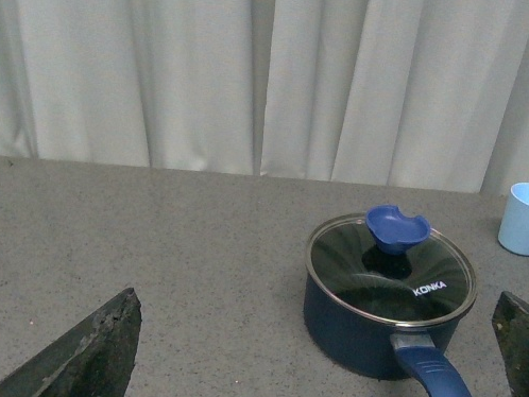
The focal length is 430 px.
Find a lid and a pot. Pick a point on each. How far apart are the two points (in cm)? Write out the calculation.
Lid: at (420, 288), depth ≈ 37.6 cm
Pot: at (392, 286), depth ≈ 39.5 cm
Offset across the image ≈ 1.9 cm
Depth offset = 39.5 - 37.6 = 1.9 cm
Total distance = √(offset across the image² + depth offset²) = √(1.9² + 1.9²) = 2.7 cm
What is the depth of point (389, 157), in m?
0.713
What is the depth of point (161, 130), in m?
0.721
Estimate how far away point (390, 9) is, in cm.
57.4
